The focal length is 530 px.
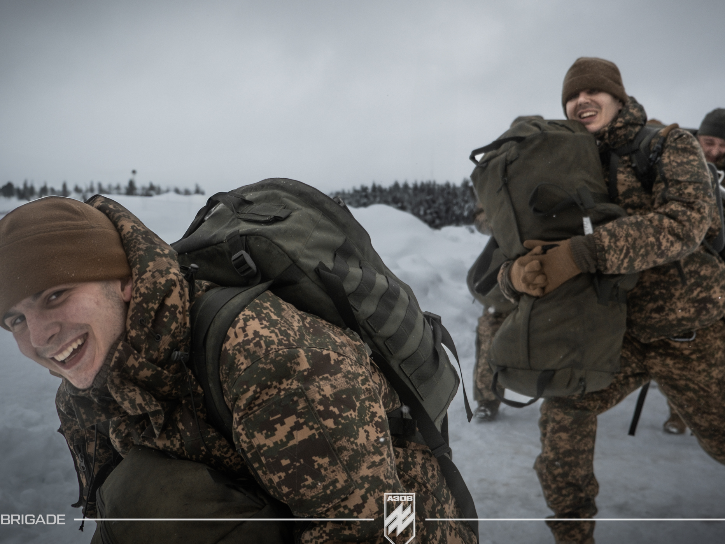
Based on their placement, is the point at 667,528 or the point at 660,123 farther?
the point at 660,123

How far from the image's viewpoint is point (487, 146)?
2.31 m

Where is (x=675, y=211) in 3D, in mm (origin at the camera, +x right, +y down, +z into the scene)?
(1281, -246, 2072)

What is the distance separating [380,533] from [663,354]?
5.89 feet

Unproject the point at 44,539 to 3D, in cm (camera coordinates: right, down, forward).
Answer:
(-120, 102, 215)

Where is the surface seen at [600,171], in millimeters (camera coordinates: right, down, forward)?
(1049, -443, 2246)

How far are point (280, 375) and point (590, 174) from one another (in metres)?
1.67

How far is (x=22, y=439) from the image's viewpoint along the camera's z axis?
94.7 inches

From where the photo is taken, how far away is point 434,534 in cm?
154

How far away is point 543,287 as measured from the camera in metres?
2.18

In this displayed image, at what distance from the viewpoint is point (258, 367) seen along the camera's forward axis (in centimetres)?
117

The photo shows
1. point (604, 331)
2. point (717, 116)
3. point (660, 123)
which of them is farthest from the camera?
point (717, 116)

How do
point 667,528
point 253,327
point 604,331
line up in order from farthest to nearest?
point 667,528
point 604,331
point 253,327

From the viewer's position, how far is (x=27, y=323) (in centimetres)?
127

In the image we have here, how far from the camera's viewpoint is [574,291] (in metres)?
2.18

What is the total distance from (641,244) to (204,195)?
1.89 meters

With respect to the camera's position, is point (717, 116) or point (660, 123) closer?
point (660, 123)

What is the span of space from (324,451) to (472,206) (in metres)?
4.63

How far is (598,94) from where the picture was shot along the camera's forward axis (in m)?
2.39

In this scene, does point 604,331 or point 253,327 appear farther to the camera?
point 604,331

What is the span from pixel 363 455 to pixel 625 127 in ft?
6.39

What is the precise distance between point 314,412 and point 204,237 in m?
0.60

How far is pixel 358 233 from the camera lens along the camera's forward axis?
160cm
